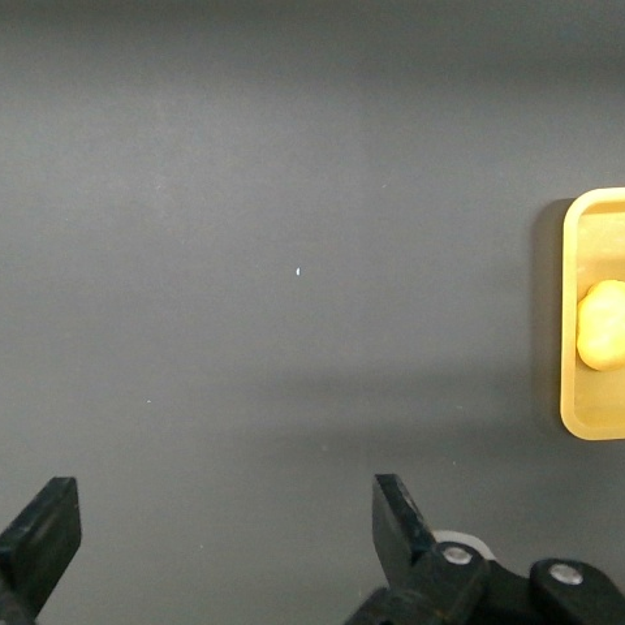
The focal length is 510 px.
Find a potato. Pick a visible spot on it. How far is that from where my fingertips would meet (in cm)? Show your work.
Where the fingertips would meet: at (227, 508), depth ≈ 16.4 cm
Potato: at (613, 326), depth ≈ 50.1 cm
Ahead = object depth − fingertip depth = 50.1 − 16.4 = 33.7 cm
Right of the fingertips ≈ 36.5 cm
Down from the fingertips ≈ -5.4 cm
Distance = √(ahead² + right² + down²) = √(33.7² + 36.5² + (-5.4)²) = 50.0 cm
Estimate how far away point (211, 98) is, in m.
0.522
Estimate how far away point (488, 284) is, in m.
0.543
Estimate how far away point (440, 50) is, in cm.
51.4
